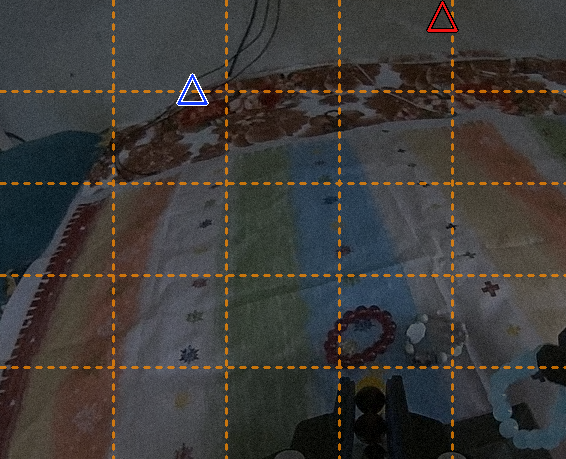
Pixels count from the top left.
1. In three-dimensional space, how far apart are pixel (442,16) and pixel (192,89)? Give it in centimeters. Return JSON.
{"answer_cm": 68.4}
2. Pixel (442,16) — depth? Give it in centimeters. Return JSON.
{"answer_cm": 84.3}
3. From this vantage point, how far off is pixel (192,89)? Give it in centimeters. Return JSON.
{"answer_cm": 96.1}
